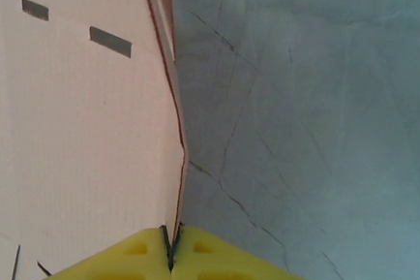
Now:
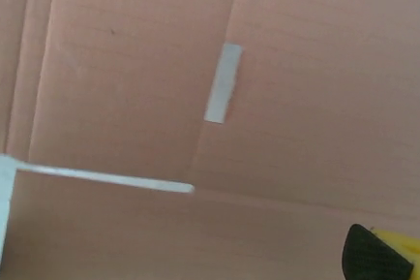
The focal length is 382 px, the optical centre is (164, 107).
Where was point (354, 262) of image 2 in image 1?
on the gripper
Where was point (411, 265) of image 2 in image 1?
on the gripper
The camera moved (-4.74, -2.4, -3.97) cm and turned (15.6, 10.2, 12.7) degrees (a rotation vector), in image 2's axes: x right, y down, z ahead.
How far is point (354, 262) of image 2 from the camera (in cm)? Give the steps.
In image 1: it moves with the camera, so can't triangulate
Estimated depth ≈ 8.8 cm
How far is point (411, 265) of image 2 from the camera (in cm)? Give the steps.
In image 1: it moves with the camera, so can't triangulate
Estimated depth ≈ 7.0 cm
